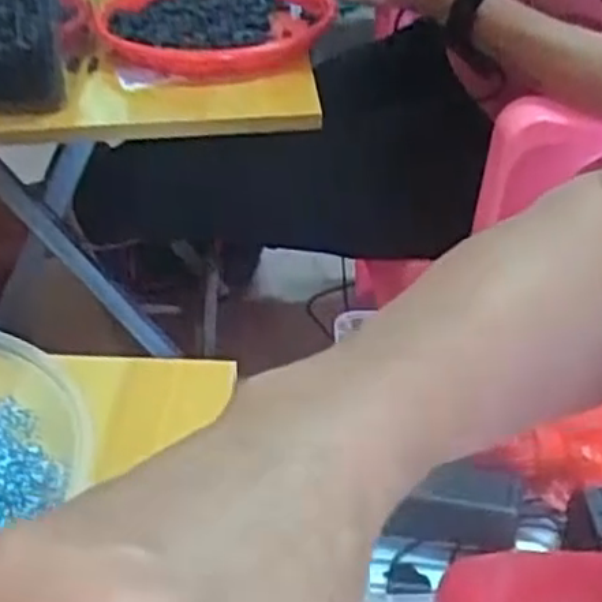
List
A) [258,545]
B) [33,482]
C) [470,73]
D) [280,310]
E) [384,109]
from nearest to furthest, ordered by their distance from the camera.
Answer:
[258,545] < [33,482] < [470,73] < [384,109] < [280,310]

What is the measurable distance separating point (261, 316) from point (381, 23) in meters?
0.518

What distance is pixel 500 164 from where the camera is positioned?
758 millimetres

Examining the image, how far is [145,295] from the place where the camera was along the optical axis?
4.427 feet

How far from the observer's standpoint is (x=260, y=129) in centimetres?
77.4

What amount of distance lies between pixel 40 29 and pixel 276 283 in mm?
661

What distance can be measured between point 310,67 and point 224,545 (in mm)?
721

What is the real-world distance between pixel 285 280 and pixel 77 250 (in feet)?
1.285

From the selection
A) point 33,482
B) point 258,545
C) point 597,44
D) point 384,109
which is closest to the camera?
point 258,545

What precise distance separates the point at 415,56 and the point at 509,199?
297 millimetres

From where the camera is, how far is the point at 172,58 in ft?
2.696

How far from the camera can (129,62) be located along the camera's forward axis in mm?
865

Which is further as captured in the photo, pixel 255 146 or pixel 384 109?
pixel 384 109

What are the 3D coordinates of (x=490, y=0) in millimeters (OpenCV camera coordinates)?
(156, -247, 738)

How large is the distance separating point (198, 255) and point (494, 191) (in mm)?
618

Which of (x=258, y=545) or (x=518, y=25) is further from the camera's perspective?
(x=518, y=25)

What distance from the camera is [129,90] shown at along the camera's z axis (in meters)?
0.837

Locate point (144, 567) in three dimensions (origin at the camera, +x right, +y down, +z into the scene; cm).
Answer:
(-2.8, 4.7, 15.5)

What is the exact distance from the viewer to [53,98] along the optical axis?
82.4cm

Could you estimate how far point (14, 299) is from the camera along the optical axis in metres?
1.257

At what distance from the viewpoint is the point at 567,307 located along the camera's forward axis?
1.027 ft

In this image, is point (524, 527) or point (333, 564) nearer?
point (333, 564)

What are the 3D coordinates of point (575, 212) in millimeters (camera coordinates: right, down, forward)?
(106, -34, 343)
